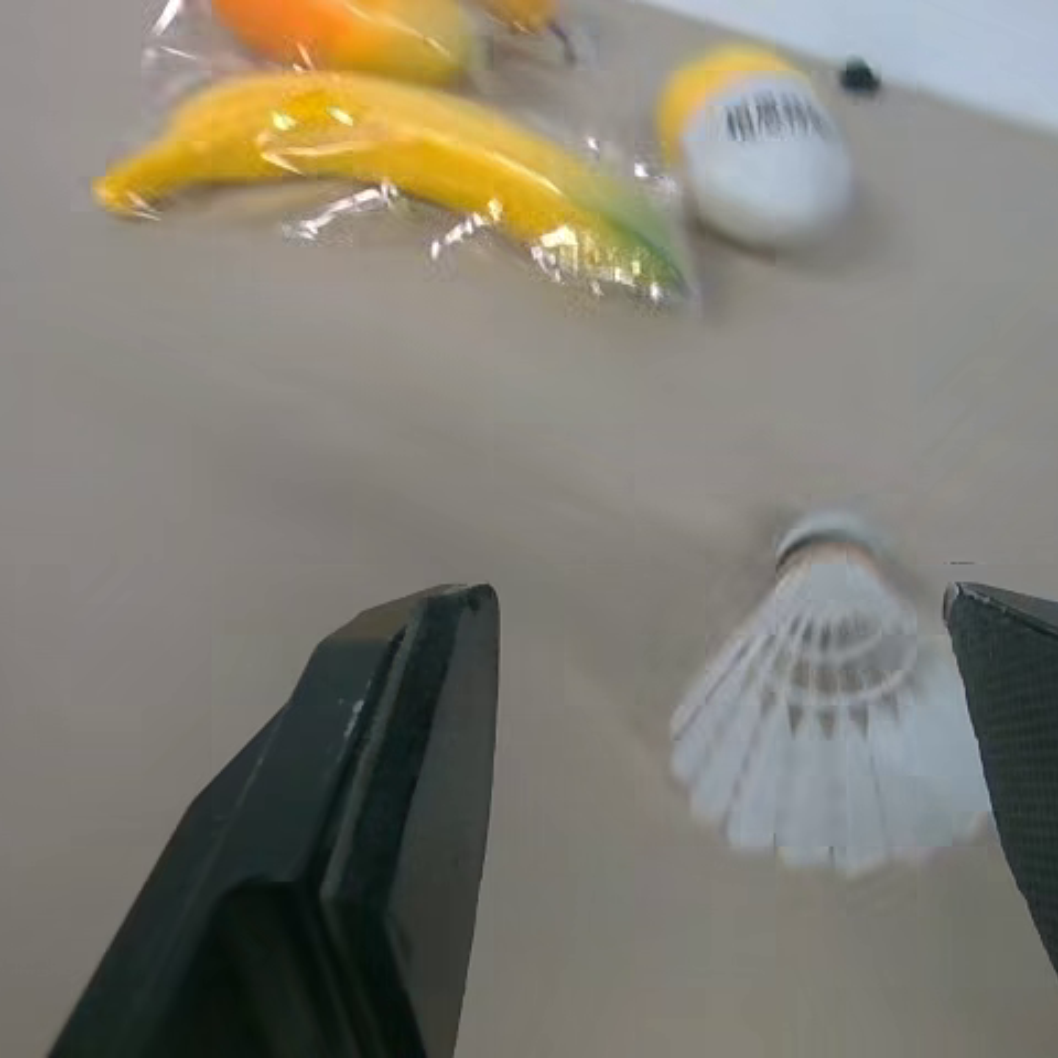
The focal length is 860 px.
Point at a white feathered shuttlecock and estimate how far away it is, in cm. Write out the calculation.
Location: (823, 732)
Edge pixels: (748, 620), (900, 858)
Size in pixels = √((900 - 748)² + (858 - 620)²) = 282 px
True size ≈ 6.2 cm
Depth = focal length · true size / size in pixels = 860 · 6.2 / 282 = 18.9 cm
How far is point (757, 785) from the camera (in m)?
0.173
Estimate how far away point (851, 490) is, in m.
0.235
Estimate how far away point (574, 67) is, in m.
0.418
